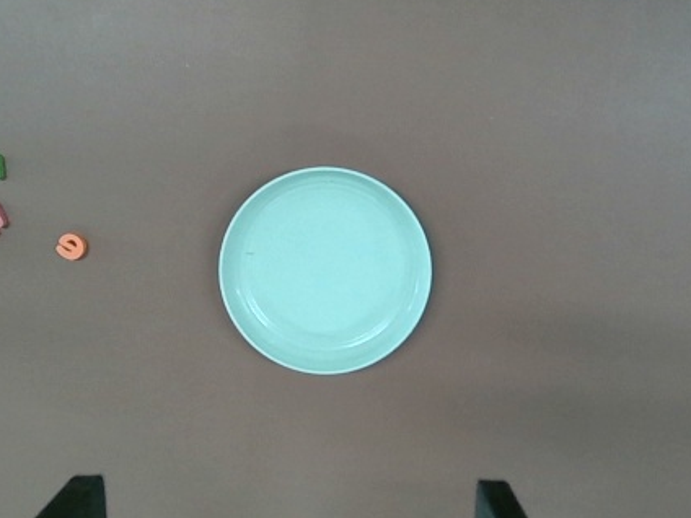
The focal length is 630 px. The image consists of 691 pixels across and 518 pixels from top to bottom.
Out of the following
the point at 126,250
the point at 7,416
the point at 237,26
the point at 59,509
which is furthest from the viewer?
the point at 7,416

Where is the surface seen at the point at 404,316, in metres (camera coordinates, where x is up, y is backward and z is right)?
(-0.056, -0.608, 0.057)

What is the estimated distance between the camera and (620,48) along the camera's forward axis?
1.866ft

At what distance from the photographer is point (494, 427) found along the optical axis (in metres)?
0.648

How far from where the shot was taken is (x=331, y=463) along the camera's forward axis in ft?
2.166

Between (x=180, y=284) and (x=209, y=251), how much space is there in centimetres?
4.5

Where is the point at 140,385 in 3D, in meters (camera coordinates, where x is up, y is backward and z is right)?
(-0.131, -0.646, -0.211)

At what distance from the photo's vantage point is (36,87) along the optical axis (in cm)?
58.4

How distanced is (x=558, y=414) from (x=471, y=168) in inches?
10.54

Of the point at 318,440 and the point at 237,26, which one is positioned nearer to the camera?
the point at 237,26

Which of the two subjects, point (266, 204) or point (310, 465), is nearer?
point (266, 204)

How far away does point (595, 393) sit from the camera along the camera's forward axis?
2.093 ft

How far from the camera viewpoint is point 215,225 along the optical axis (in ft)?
1.999

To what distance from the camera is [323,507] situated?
67.1 cm

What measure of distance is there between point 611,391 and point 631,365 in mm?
33

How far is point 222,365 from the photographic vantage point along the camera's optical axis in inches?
25.18

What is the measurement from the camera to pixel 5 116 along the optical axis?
1.936 feet

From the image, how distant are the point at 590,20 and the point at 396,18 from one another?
0.568 ft

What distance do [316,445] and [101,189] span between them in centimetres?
33.6

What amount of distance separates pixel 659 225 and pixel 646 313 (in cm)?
8.7

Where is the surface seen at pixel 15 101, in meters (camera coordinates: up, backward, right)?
(0.148, -0.587, -0.310)

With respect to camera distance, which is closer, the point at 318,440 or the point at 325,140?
the point at 325,140

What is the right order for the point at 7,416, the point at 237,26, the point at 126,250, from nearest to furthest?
the point at 237,26 → the point at 126,250 → the point at 7,416
